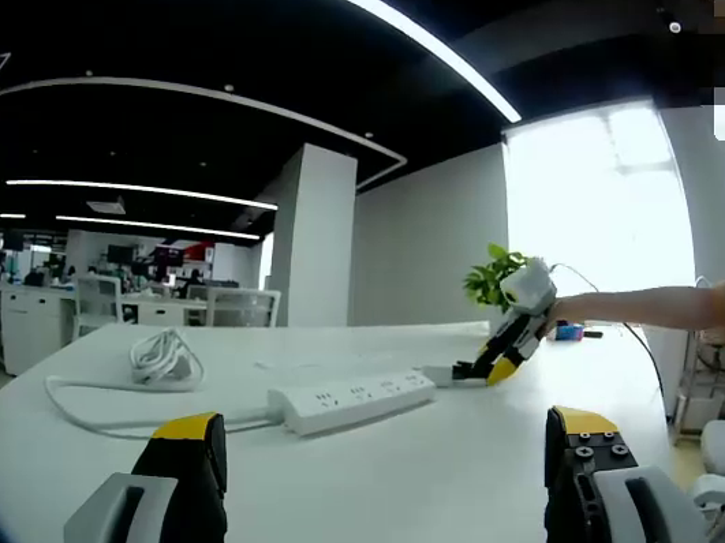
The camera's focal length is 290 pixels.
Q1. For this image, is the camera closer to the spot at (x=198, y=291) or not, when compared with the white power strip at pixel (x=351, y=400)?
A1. no

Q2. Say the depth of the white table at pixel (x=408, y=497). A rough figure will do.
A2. It's roughly 15 cm from the lens.

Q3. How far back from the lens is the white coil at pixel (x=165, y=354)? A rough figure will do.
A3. The white coil at pixel (x=165, y=354) sits about 34 cm away.

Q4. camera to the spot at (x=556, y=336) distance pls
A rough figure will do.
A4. The spot at (x=556, y=336) sits about 89 cm away.

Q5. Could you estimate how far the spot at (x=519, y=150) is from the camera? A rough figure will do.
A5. The depth is 233 cm.

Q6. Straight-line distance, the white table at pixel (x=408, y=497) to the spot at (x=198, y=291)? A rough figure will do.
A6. Roughly 367 cm.

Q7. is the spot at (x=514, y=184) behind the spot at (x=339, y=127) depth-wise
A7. no

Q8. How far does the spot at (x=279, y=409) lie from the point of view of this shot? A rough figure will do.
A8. Maybe 27 cm.

